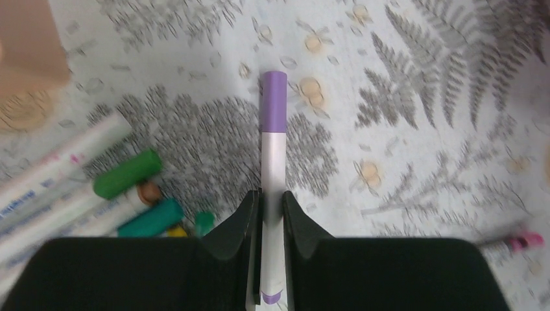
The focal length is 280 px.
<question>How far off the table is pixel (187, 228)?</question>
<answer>It's 0.0 inches up.</answer>
